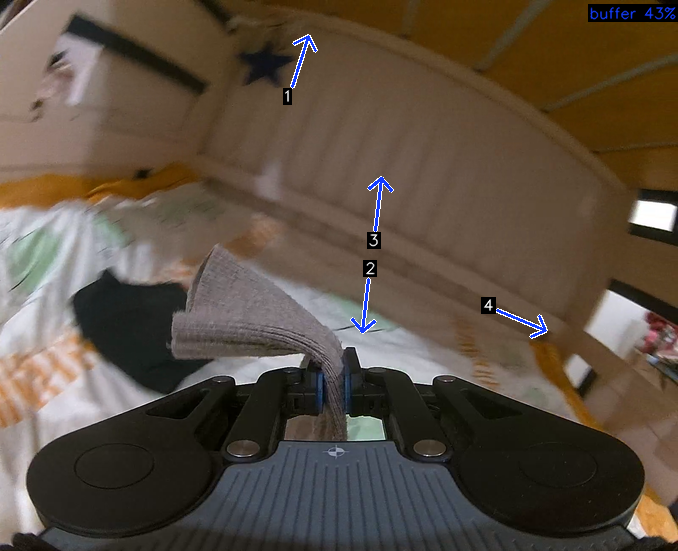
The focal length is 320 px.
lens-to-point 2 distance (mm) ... 834
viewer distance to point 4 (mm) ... 1226
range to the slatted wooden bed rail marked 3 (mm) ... 1189
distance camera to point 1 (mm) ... 1024
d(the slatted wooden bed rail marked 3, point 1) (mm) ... 712
